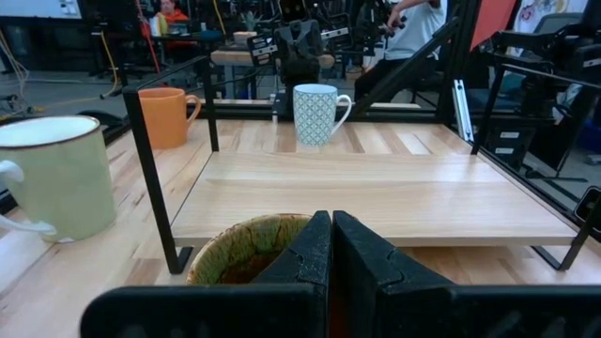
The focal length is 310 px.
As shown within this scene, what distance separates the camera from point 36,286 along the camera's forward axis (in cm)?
27.7

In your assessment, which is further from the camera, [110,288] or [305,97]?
[305,97]

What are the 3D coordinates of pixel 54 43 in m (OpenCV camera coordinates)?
(-2.712, -1.398, 3.284)

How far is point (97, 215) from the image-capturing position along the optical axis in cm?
34.4

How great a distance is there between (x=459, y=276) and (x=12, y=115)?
331.4cm

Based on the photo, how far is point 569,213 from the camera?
1.230 ft

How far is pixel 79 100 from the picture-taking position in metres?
2.862

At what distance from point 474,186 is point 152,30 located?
333.9cm

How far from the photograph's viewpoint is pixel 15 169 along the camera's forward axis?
0.276 m

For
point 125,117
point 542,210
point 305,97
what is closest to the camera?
point 542,210

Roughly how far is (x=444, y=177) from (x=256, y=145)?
0.330 metres

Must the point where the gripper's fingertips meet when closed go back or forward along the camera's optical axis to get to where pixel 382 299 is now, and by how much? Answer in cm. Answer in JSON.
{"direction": "back", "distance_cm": 5.1}

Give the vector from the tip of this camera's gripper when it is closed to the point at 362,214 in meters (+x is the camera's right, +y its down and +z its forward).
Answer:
(0.052, 0.026, 0.213)

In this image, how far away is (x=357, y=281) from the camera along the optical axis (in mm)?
75

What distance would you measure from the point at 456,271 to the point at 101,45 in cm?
389.1

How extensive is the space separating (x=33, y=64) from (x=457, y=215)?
14.844 feet

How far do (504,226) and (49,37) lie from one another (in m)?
4.427

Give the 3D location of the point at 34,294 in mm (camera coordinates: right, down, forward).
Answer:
(-240, 110, 269)

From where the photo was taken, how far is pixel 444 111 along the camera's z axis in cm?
68.8

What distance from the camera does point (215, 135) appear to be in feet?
1.567

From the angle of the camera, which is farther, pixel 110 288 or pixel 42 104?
pixel 42 104

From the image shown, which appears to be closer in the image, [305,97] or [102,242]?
[102,242]

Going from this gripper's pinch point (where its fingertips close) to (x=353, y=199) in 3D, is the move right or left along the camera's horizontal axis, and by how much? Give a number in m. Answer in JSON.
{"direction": "right", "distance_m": 0.047}

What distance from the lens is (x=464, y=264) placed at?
0.325 metres

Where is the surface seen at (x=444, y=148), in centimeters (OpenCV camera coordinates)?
(26.7, -4.3, 57.2)

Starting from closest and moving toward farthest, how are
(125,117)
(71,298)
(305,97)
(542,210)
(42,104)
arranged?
1. (71,298)
2. (542,210)
3. (305,97)
4. (125,117)
5. (42,104)

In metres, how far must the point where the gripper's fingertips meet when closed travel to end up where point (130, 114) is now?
0.177
